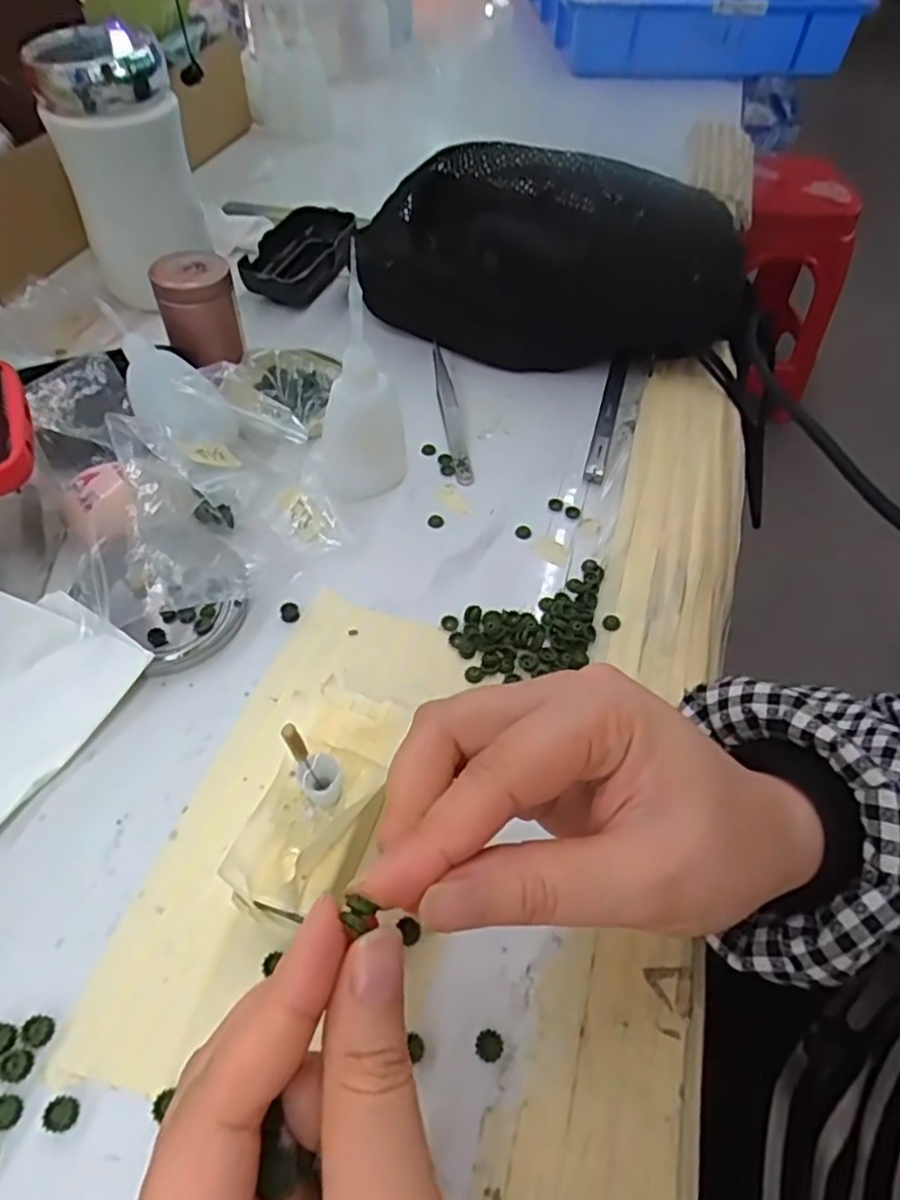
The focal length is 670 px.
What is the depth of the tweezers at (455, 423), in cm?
41.1
